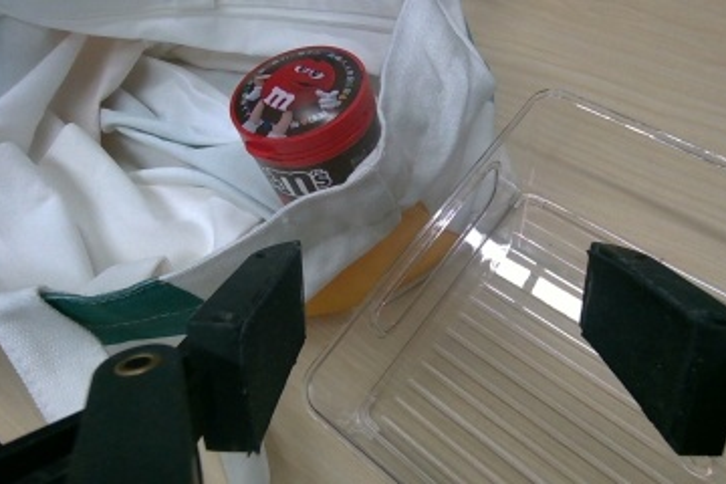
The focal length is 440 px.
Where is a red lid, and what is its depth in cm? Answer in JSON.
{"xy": [303, 103], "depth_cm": 18.5}
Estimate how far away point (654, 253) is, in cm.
22.4
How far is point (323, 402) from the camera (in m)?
0.21
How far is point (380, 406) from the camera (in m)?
0.21
